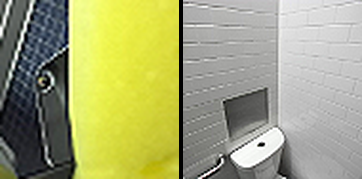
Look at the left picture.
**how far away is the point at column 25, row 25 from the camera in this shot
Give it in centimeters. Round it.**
~114 centimeters

